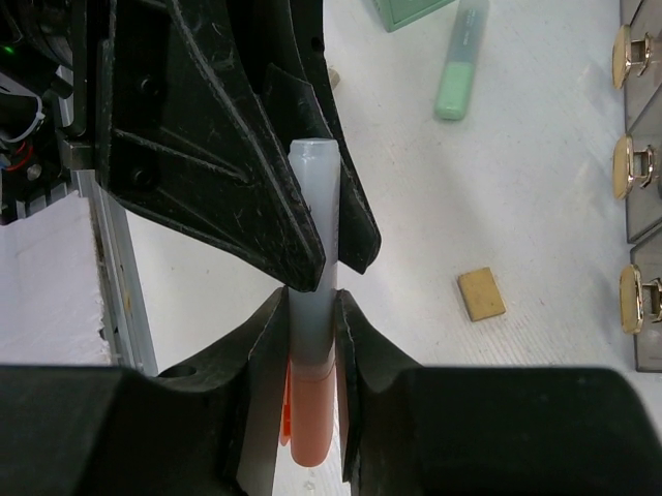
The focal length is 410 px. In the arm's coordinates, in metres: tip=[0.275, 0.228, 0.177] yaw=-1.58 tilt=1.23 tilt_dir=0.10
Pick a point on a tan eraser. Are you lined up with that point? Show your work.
Tan eraser: at (483, 302)
Spot straight below the gripper: (314, 299)
Gap right in the image ≈ 0.071 m
Gap up in the image ≈ 0.026 m
Image right, in the arm's axes = (cos(yaw), sin(yaw)) = (cos(-1.58), sin(-1.58)) = (-0.009, -1.000)
Image up, in the arm's axes = (-sin(yaw), cos(yaw)) = (1.000, -0.009)
Move = gap right × image right + gap up × image up = 0.071 × (-0.009, -1.000) + 0.026 × (1.000, -0.009) = (0.025, -0.071) m
New position = tip + move = (0.275, 0.228) + (0.025, -0.071) = (0.300, 0.157) m
Distance to move = √(0.025² + (-0.071)²) = 0.075 m
Lined up (within 0.02 m)? 0.075 ≥ 0.02, so no
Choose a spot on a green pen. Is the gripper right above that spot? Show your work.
Green pen: at (451, 103)
Spot straight below the gripper: (314, 299)
Gap right in the image ≈ 0.062 m
Gap up in the image ≈ 0.180 m
Image right, in the arm's axes = (cos(yaw), sin(yaw)) = (cos(-1.58), sin(-1.58)) = (-0.009, -1.000)
Image up, in the arm's axes = (-sin(yaw), cos(yaw)) = (1.000, -0.009)
Move = gap right × image right + gap up × image up = 0.062 × (-0.009, -1.000) + 0.180 × (1.000, -0.009) = (0.179, -0.064) m
New position = tip + move = (0.275, 0.228) + (0.179, -0.064) = (0.454, 0.164) m
Distance to move = √(0.179² + (-0.064)²) = 0.190 m
Lined up (within 0.02 m)? 0.190 ≥ 0.02, so no
